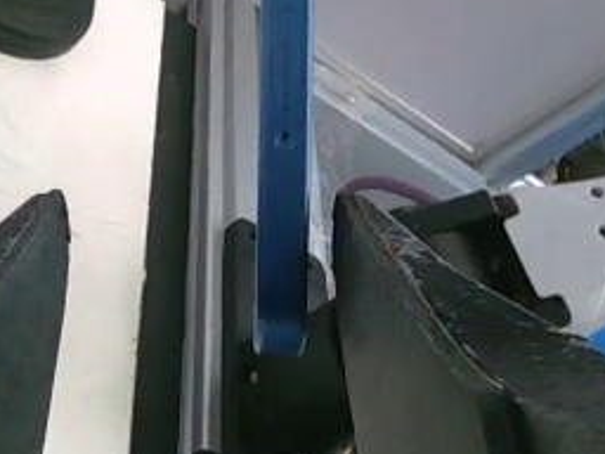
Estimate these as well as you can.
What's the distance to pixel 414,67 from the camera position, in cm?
71.6

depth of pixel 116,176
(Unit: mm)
475

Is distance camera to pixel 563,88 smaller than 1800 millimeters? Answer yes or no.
Yes

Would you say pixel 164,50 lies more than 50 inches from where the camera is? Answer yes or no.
No

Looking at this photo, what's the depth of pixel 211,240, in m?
0.501

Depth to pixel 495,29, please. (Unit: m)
0.692

